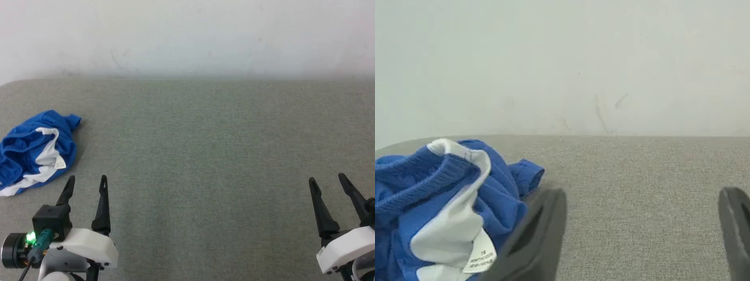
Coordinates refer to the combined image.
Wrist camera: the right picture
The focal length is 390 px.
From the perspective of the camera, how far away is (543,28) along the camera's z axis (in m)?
0.592

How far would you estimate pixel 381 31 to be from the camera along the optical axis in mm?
658

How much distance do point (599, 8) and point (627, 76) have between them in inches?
4.26

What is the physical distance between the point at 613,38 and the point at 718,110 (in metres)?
0.197

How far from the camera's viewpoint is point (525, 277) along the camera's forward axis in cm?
7.9

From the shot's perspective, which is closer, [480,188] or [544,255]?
[544,255]

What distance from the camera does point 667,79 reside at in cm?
58.3

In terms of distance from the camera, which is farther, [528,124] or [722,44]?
[528,124]

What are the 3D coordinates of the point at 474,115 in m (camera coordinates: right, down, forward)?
(-0.140, -0.041, 0.698)

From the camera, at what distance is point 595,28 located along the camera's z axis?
572mm

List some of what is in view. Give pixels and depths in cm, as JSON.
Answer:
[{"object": "garment", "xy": [387, 240], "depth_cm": 29.5}]

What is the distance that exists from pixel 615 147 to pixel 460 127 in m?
0.346

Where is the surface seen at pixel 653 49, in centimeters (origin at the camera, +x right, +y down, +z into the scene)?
(13.1, -13.4, 56.5)

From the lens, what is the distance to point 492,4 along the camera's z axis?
0.592 meters

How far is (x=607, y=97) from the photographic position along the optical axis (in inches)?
24.56

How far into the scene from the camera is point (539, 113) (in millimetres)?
667

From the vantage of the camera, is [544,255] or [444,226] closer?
[544,255]

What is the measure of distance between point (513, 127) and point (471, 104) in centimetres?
7.3
